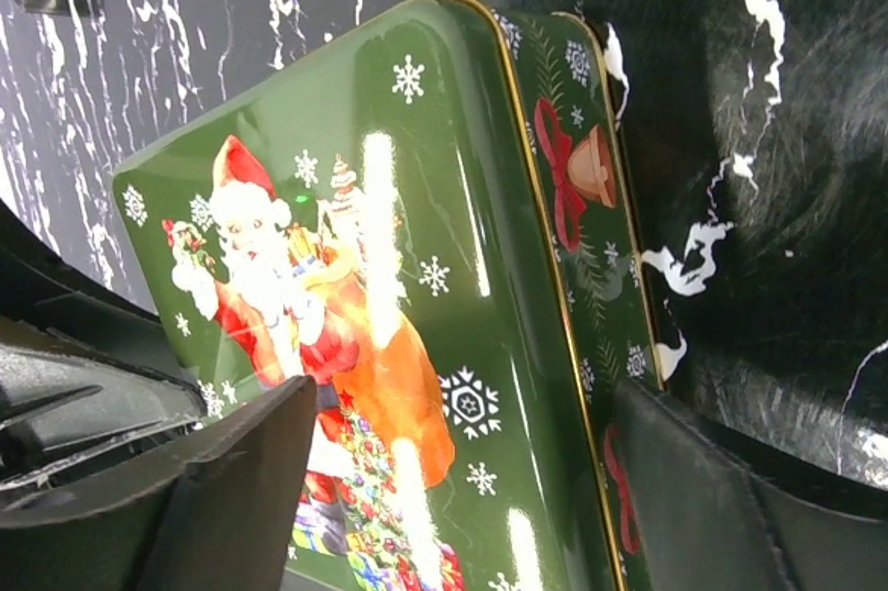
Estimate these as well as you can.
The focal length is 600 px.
- The Santa lid at pixel (x=344, y=176) — how far ahead of the fingertips along the approach axis? No need to be exact.
- 4 cm
- The glossy tin lid at pixel (x=337, y=229) — how far ahead of the fingertips along the approach axis? No need to be exact.
- 3 cm
- How far left or right should I steer the arm to line up with the glossy tin lid at pixel (x=337, y=229)? No need to be exact.
- 3 cm to the left
- In order to align with the Santa lid at pixel (x=344, y=176), should the arm translate left or right?
- left
